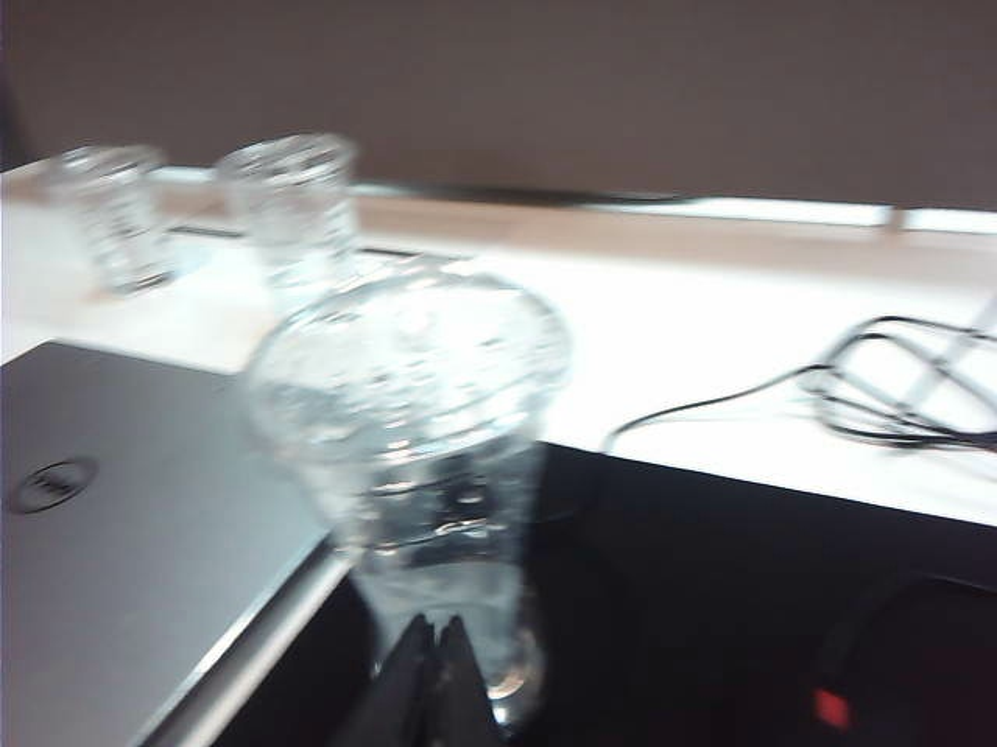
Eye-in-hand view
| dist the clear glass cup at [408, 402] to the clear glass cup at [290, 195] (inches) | 13 |
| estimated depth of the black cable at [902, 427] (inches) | 15 |
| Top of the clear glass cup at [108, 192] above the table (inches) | 4 |
